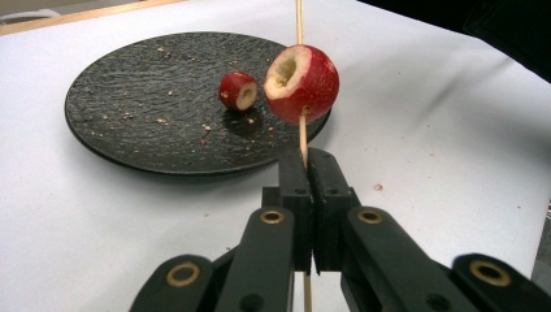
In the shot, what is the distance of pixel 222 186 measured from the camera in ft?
0.620

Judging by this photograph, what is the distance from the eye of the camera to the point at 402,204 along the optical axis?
0.190 metres

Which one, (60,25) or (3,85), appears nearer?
(3,85)

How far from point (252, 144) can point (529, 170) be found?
0.220m

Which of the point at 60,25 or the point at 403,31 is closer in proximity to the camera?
the point at 60,25

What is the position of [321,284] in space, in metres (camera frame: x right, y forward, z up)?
(0.024, 0.148, -0.067)

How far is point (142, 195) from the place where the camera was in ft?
0.587

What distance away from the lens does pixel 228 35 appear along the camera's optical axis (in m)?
0.307

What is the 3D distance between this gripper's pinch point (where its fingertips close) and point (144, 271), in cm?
9.9

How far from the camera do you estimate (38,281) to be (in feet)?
0.455

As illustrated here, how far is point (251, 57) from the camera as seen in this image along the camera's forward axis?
0.292 m

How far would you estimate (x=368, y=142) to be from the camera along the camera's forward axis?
0.235 m

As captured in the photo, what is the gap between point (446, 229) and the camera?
17.8cm

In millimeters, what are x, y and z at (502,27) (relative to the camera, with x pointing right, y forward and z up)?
(168, 208, 95)

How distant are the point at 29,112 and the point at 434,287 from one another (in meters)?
0.294

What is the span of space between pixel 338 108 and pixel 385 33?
0.729ft

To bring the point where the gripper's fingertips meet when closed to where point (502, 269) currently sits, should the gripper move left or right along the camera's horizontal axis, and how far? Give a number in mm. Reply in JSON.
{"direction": "right", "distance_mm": 36}

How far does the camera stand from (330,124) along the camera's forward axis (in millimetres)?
249

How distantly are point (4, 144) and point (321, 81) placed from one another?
0.232m

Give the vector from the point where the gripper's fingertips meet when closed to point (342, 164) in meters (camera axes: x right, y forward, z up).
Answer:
(0.041, 0.100, 0.001)

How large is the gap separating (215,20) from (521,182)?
0.390m

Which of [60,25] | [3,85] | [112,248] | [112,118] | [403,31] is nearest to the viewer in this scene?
[112,248]

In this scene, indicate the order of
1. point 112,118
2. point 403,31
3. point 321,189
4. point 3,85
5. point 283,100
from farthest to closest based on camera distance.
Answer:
point 403,31 → point 3,85 → point 112,118 → point 283,100 → point 321,189

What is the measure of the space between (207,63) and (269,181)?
6.09 inches

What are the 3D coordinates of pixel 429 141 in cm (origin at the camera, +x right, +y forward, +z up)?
(13.2, 24.1, 1.3)

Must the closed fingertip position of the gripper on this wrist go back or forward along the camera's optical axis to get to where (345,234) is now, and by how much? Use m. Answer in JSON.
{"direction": "back", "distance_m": 0.042}

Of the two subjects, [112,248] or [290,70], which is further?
[112,248]
